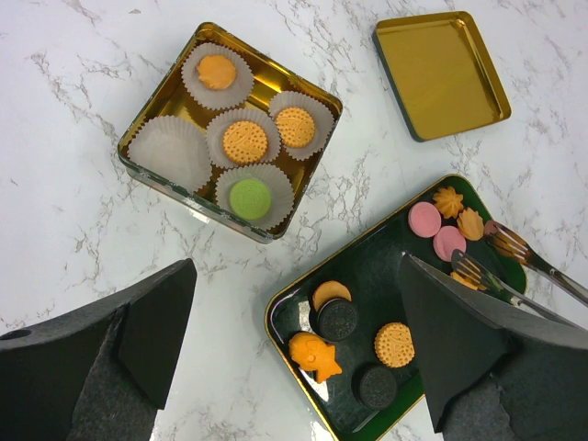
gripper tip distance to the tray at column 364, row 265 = 27.9 cm
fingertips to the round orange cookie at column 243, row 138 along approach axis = 23.2 cm
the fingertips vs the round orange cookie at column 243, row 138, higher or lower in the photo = Lower
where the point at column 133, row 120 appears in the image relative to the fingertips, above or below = Above
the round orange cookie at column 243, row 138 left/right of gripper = Left
